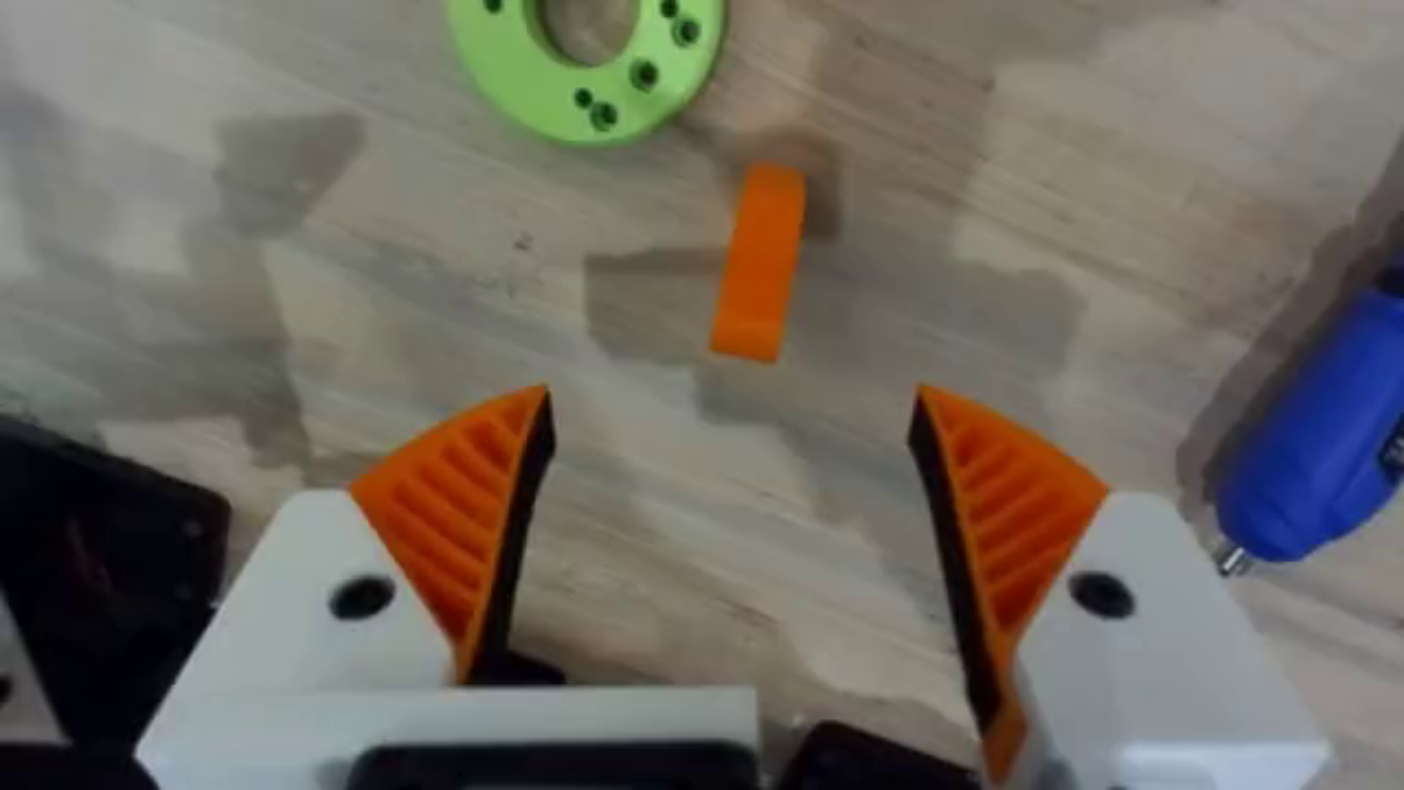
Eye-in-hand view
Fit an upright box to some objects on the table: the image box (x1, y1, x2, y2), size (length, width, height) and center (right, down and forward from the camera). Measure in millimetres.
orange rectangular block: [711, 165, 805, 362]; [43, 20, 88]; [20, -49, 258] mm

